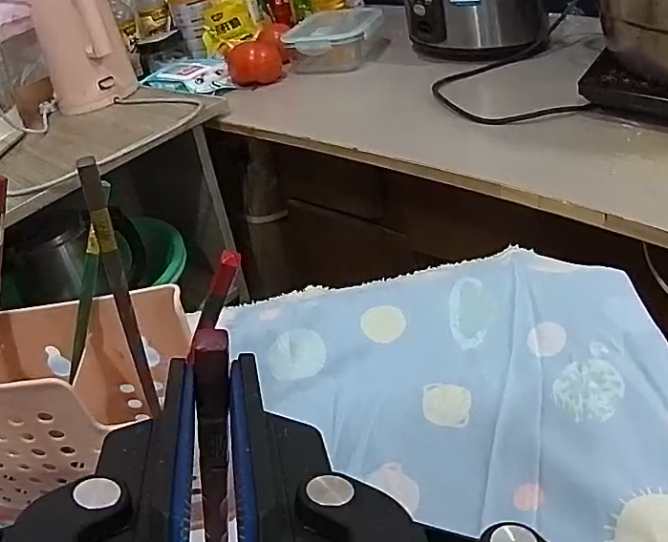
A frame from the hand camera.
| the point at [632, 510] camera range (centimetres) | 29 |
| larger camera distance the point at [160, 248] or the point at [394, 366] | point at [160, 248] |
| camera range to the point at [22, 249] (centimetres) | 85 |
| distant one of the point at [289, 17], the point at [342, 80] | point at [289, 17] |
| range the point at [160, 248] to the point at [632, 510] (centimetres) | 88 |
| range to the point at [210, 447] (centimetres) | 12 |
